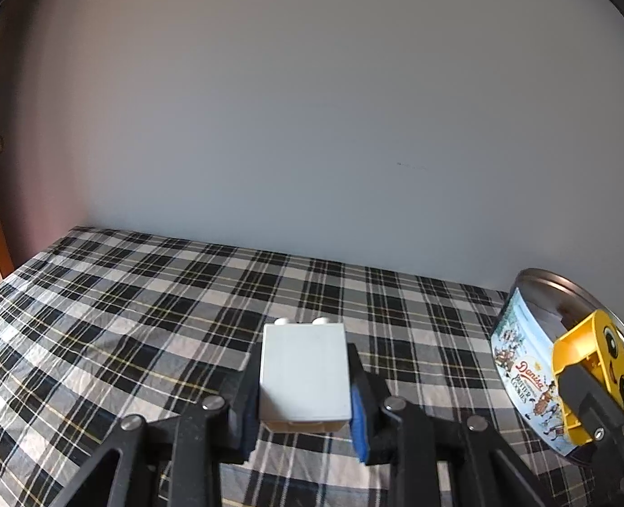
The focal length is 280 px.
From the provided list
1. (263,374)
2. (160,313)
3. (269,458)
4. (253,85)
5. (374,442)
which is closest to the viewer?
(374,442)

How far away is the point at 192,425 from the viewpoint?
6.2 centimetres

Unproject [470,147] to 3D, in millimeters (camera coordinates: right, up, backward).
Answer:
(204, 142, -296)

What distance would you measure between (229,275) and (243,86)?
24.5 cm

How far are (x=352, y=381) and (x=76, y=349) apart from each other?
0.874 ft

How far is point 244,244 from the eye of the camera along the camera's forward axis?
0.391m

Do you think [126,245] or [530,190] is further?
[126,245]

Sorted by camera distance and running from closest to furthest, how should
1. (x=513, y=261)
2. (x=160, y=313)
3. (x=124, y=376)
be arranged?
(x=124, y=376) < (x=160, y=313) < (x=513, y=261)

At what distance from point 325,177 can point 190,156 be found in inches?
7.45

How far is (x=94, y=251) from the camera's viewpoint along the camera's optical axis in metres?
0.346

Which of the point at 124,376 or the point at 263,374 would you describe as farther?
the point at 124,376

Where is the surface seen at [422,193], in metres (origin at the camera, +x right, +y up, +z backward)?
(0.143, 0.080, -0.333)

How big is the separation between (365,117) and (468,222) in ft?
0.648

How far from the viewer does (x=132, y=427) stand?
5.6 centimetres

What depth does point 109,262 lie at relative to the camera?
32.6 centimetres

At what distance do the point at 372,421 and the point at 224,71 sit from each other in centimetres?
38.5

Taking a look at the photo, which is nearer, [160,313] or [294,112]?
[160,313]

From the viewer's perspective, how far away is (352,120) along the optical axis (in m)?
0.305

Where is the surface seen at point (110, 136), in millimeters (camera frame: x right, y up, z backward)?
(-323, 202, -331)

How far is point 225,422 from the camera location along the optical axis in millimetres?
70

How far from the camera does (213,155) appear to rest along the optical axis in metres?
0.339

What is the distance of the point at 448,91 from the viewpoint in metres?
0.269

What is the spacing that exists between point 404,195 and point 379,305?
14.4 centimetres
